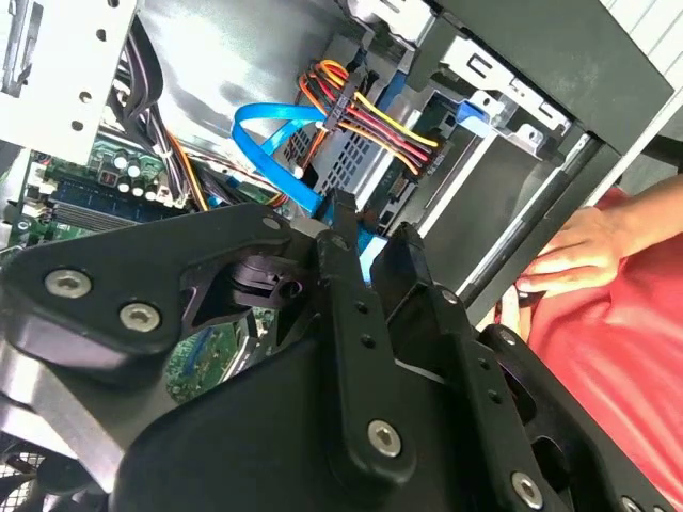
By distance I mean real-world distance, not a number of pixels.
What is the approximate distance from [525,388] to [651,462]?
25.54 inches

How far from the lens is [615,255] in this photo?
0.456m

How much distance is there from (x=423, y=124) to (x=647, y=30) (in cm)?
34.6

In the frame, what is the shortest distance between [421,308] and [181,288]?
65 millimetres

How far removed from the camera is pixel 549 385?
102 mm

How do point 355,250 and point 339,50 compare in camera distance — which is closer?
point 355,250

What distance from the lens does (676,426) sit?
0.558 m

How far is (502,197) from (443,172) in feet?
0.184

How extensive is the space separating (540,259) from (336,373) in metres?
0.447

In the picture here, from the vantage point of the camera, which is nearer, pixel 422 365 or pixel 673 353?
pixel 422 365

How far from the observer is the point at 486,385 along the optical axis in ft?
0.277

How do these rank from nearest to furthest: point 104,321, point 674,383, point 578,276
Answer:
point 104,321, point 578,276, point 674,383

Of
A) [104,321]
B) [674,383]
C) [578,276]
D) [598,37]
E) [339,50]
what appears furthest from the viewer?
[674,383]

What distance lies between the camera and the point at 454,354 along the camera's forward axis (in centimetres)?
9.3

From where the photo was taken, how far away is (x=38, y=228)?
0.967ft

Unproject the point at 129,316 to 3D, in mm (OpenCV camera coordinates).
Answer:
(-33, 10, 66)

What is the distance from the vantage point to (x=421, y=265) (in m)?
0.135

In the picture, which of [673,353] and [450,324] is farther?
[673,353]

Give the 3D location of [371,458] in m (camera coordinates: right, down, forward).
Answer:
(0.004, 0.028, 0.058)

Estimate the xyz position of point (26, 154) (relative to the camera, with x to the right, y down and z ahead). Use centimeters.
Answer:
(-20.0, -6.4, 26.7)

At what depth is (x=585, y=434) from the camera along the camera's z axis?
8.8 centimetres

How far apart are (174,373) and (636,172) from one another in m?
1.121

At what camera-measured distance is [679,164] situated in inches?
29.39
